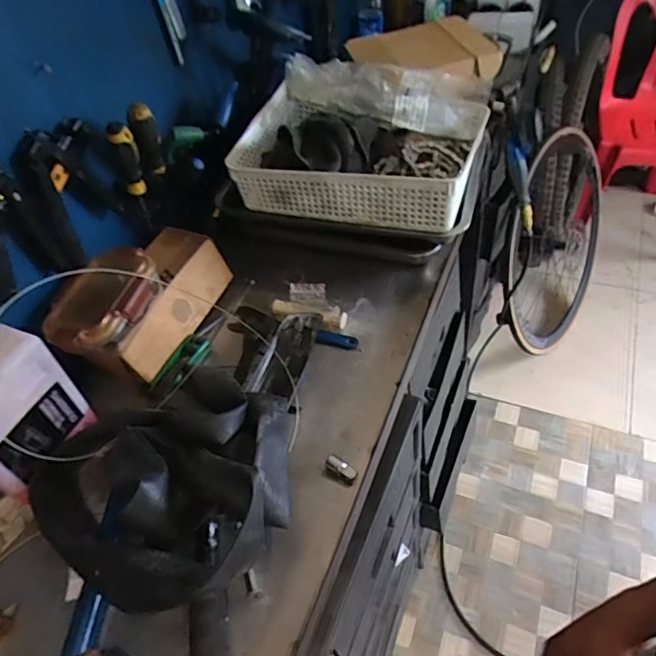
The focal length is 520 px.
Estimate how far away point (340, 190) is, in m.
0.728
